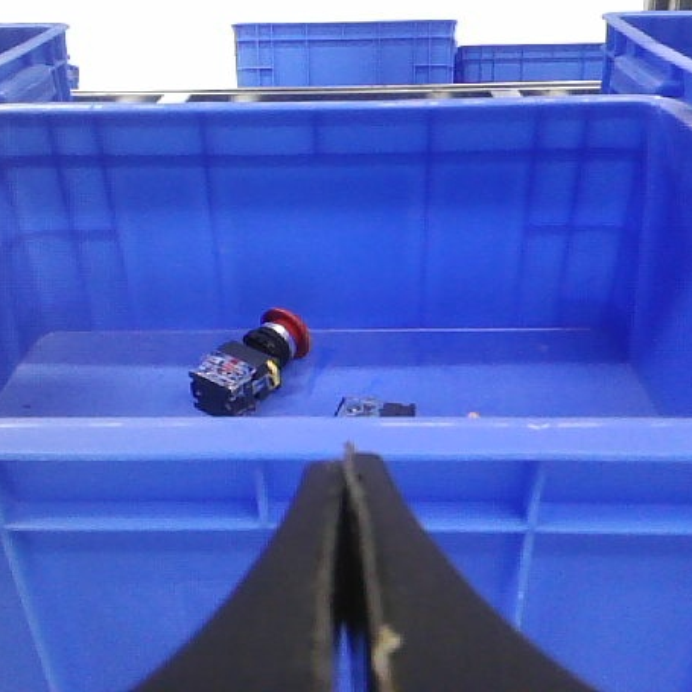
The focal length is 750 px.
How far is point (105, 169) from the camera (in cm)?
47.4
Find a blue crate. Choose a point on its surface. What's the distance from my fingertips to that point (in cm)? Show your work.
Where the fingertips would meet: at (349, 515), depth ≈ 11.7 cm
Blue crate: at (387, 52), depth ≈ 145.9 cm
Ahead = object depth - fingertip depth = 145.9 - 11.7 = 134.2 cm
Right of the fingertips ≈ 10.8 cm
Down from the fingertips ≈ -53.1 cm
Straight-line distance = √(ahead² + right² + down²) = √(134.2² + 10.8² + (-53.1)²) = 144.7 cm
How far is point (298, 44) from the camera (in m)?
1.460
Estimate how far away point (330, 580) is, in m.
0.080
